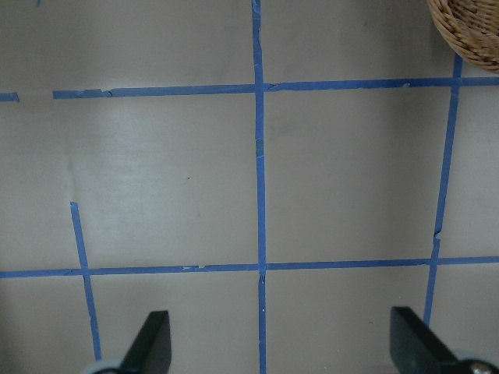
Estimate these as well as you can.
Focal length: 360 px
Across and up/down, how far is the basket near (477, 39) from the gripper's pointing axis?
0.230 m right and 0.190 m up
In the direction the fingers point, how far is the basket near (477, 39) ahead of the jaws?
0.250 m
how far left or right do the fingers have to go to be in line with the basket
0.230 m right
